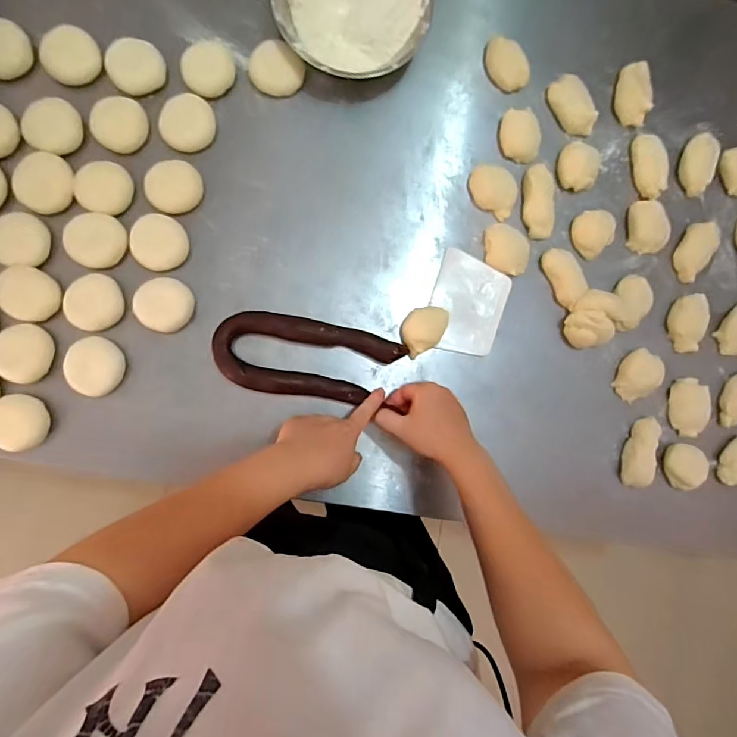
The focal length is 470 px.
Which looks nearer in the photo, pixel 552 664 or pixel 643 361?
pixel 552 664

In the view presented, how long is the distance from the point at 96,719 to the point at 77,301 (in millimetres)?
470

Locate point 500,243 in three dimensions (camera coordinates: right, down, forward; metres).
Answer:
(0.171, -0.162, 0.606)

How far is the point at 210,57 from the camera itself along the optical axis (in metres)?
0.57

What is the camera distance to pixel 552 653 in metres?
0.36

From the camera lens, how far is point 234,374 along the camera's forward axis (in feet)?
1.84

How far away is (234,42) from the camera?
0.59m

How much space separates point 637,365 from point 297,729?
582 mm

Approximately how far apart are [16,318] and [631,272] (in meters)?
0.79

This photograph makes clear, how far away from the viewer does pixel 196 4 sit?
58.8cm

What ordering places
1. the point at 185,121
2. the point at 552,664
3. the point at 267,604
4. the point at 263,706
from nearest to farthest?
the point at 263,706, the point at 267,604, the point at 552,664, the point at 185,121

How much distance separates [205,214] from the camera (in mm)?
581

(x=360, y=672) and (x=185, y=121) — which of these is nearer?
(x=360, y=672)

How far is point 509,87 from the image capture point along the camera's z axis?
62.6 centimetres

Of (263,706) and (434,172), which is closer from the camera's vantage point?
(263,706)

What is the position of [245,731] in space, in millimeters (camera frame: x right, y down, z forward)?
(-51, 151, 195)

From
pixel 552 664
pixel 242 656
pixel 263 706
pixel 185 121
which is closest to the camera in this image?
pixel 263 706

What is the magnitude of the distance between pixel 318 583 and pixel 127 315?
417 millimetres

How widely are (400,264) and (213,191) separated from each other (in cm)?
25.1

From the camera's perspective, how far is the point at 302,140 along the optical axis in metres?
0.59

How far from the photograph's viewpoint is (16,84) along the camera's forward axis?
1.830 feet

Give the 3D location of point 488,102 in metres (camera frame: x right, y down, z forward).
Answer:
(0.168, -0.373, 0.658)

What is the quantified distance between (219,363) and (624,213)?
574mm
